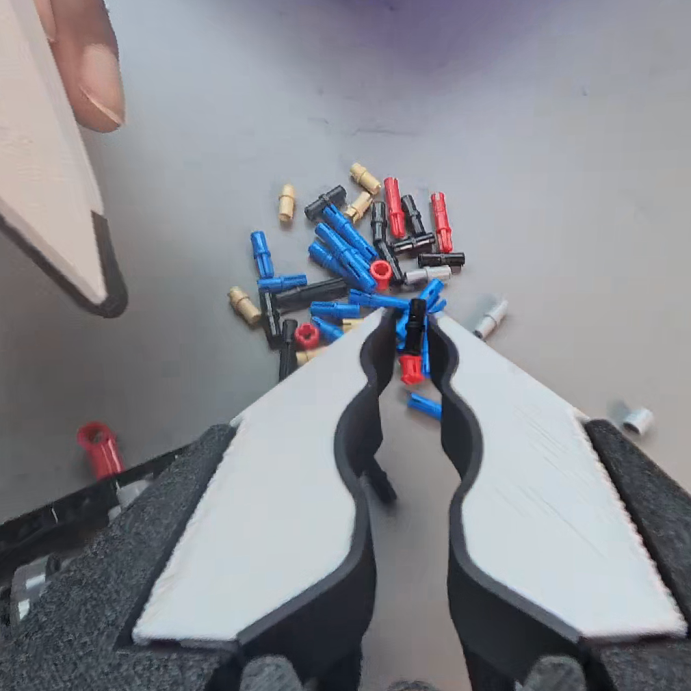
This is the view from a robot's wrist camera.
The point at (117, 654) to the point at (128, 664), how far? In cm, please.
Around 0.2 centimetres, point to point.
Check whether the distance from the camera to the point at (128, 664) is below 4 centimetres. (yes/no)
No.
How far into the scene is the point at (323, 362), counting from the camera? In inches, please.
Depth: 4.4 inches.
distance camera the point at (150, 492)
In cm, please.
About 8.5 centimetres.
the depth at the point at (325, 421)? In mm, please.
96 millimetres.
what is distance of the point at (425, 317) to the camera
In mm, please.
Approximately 149 millimetres.
